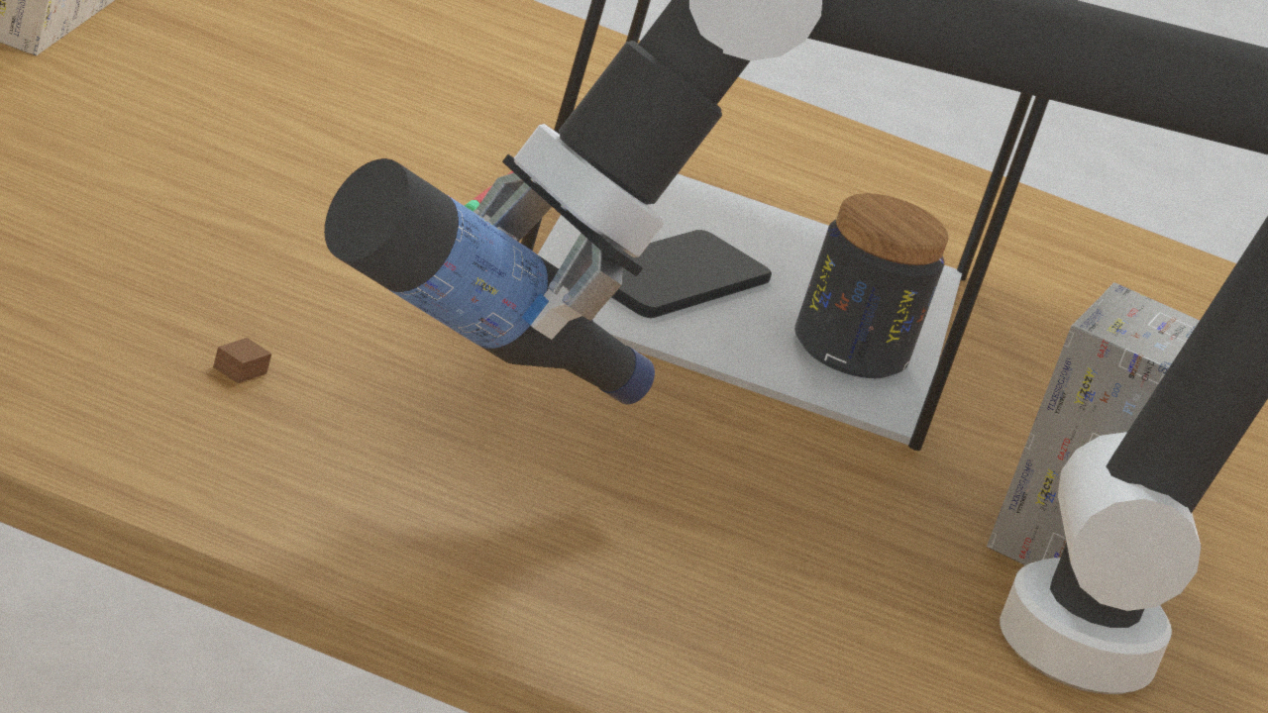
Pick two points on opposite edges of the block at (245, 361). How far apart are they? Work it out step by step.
True size ≈ 3.0 cm
Opposite edges: (220, 345), (263, 374)
Size in pixels = sqrt((263 - 220)^2 + (374 - 345)^2) = 52 px
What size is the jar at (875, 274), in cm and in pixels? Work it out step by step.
True size ≈ 12.0 cm
Opposite edges: (843, 372), (901, 200)
Size in pixels = sqrt((901 - 843)^2 + (372 - 200)^2) = 182 px
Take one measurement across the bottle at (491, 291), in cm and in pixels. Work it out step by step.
True size ≈ 5.9 cm
Opposite edges: (464, 336), (521, 244)
Size in pixels = sqrt((521 - 464)^2 + (336 - 244)^2) = 108 px
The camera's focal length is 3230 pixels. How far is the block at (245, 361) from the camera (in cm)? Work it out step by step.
Depth = focal length * true size / size in pixels = 3230 * 3.0 / 52 = 186.3 cm
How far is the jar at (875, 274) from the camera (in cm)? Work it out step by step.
Depth = focal length * true size / size in pixels = 3230 * 12.0 / 182 = 213.0 cm
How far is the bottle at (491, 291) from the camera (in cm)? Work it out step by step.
Depth = focal length * true size / size in pixels = 3230 * 5.9 / 108 = 176.5 cm
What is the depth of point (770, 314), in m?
2.152
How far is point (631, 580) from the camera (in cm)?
180.9
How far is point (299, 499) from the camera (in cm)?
178.7
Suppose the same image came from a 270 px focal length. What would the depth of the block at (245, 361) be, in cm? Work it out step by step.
Depth = focal length * true size / size in pixels = 270 * 3.0 / 52 = 15.6 cm
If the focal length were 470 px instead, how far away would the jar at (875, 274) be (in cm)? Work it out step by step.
Depth = focal length * true size / size in pixels = 470 * 12.0 / 182 = 31.0 cm
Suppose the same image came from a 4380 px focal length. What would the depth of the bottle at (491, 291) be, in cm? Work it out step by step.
Depth = focal length * true size / size in pixels = 4380 * 5.9 / 108 = 239.3 cm
